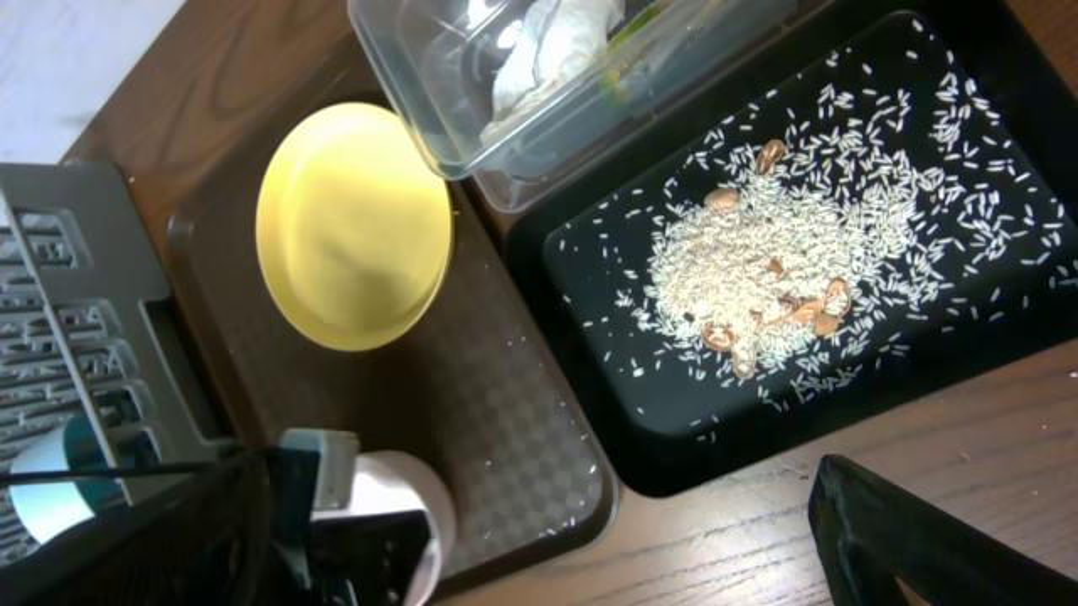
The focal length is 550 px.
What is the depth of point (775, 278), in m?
0.31
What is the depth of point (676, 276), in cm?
33.5
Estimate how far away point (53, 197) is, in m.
0.48
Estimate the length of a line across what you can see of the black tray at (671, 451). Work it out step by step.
True size ≈ 20.7 cm
Edges: (744, 64), (881, 412)
Size in the image = √((881 - 744)² + (412 - 64)²) = 374 px
